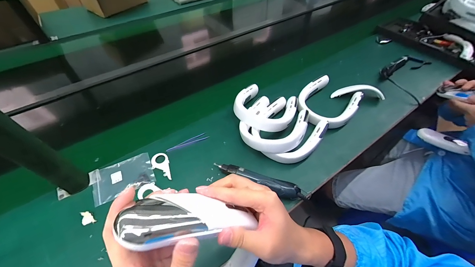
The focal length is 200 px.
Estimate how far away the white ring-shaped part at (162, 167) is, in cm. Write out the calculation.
Endpoints: (164, 153), (168, 179)
True size ≈ 7.4 cm
Apparent size = √((168 − 164)² + (179 − 153)²) = 26 px
Distance from the camera = focal length × true size ÷ apparent size = 200 × 7.4 ÷ 26 = 56.9 cm
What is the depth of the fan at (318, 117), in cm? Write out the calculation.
Endpoints: (301, 90), (353, 116)
True size ≈ 19.7 cm
Apparent size = √((353 − 301)² + (116 − 90)²) = 58 px
Distance from the camera = focal length × true size ÷ apparent size = 200 × 19.7 ÷ 58 = 67.9 cm
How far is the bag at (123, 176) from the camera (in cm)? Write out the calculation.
Endpoints: (92, 190), (152, 168)
True size ≈ 17.2 cm
Apparent size = √((152 − 92)² + (190 − 168)²) = 64 px
Distance from the camera = focal length × true size ÷ apparent size = 200 × 17.2 ÷ 64 = 53.8 cm
